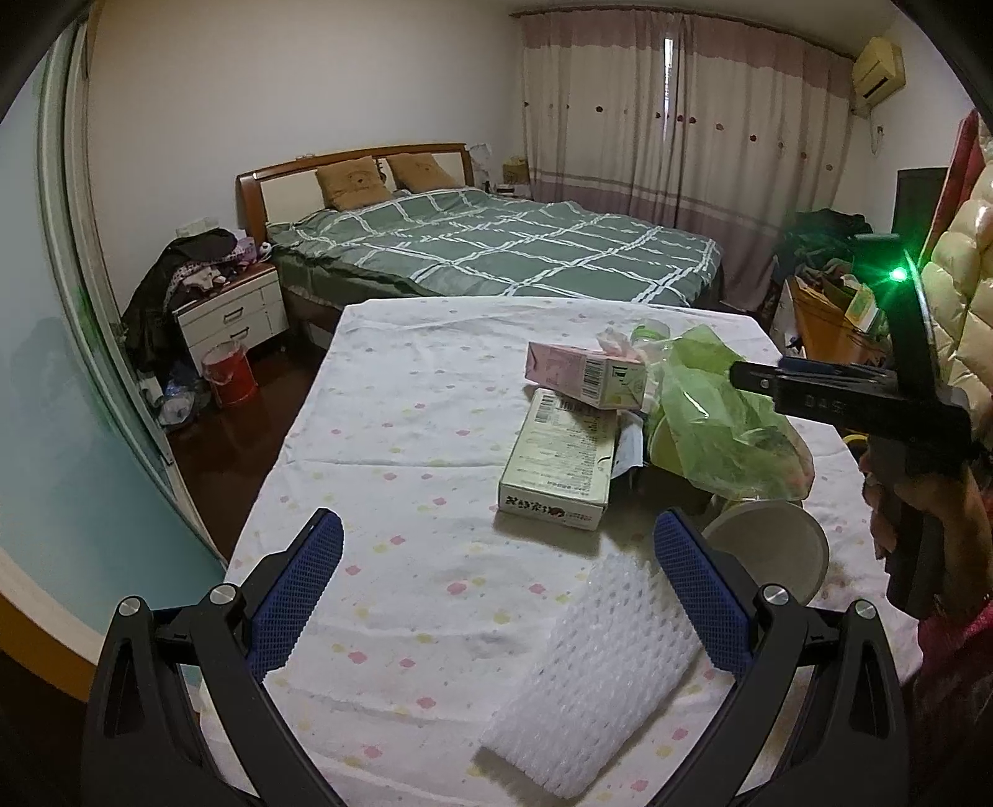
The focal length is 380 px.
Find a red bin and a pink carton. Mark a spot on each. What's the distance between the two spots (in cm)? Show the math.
Red bin: pixel (231, 373), depth ≈ 141.3 cm
Pink carton: pixel (583, 373), depth ≈ 29.4 cm
Difference across the image ≈ 124.4 cm
Depth difference = 141.3 - 29.4 = 111.9 cm
Distance = √(difference across the image² + depth difference²) = √(124.4² + 111.9²) = 167.3 cm
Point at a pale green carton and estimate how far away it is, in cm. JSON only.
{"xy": [558, 465], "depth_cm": 26.2}
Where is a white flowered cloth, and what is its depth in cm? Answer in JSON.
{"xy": [396, 435], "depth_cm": 33.0}
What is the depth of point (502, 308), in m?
0.497
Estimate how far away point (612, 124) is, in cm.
239.9
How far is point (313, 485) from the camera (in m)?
0.283
